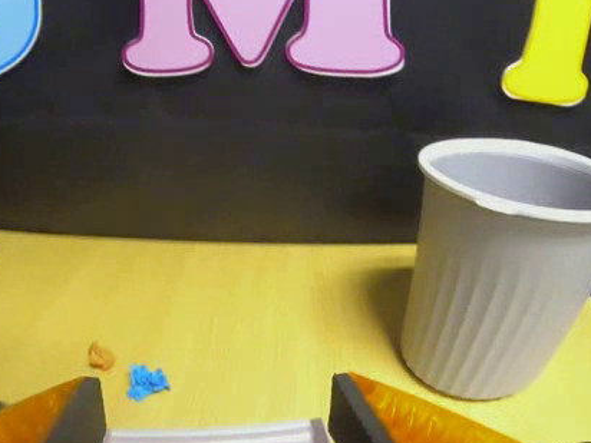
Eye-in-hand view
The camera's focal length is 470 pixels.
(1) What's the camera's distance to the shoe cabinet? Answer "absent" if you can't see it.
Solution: absent
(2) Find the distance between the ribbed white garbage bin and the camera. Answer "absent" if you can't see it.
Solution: roughly 34.7 centimeters
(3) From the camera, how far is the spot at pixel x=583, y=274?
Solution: roughly 33.7 centimeters
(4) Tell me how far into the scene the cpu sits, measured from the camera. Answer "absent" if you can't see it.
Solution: absent
